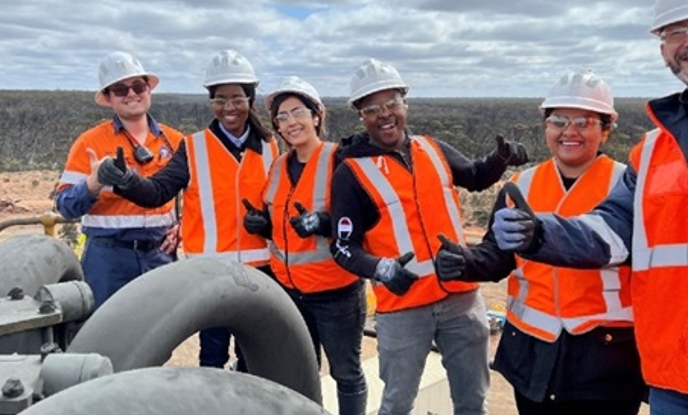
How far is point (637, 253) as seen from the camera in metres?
2.47

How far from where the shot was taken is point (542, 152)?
39.0 meters

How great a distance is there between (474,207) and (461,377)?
23581 mm

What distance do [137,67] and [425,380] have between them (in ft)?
11.6

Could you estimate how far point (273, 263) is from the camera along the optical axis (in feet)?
13.3

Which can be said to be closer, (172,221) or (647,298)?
(647,298)

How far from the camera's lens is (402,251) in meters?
3.48

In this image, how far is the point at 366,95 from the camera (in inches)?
141

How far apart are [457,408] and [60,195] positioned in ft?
7.48

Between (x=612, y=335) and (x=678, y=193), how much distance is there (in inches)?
27.8

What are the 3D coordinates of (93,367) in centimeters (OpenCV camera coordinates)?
(-47, 30, 146)

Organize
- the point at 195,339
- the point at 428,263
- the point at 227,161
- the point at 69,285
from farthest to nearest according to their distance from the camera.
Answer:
the point at 195,339 → the point at 227,161 → the point at 428,263 → the point at 69,285

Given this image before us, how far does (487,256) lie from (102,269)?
2.17 metres

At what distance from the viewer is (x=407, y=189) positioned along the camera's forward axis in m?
3.50

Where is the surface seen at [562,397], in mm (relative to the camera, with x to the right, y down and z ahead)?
(814, 708, 2825)

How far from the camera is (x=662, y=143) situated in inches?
97.1

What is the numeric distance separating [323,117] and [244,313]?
2.11 metres

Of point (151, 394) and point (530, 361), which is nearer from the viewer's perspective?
point (151, 394)

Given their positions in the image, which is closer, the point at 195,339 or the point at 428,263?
the point at 428,263

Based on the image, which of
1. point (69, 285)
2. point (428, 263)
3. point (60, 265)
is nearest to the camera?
point (69, 285)

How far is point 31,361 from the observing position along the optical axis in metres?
1.67

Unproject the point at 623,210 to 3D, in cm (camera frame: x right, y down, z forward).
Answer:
(98, 1, 263)

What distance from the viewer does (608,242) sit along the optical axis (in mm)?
2571
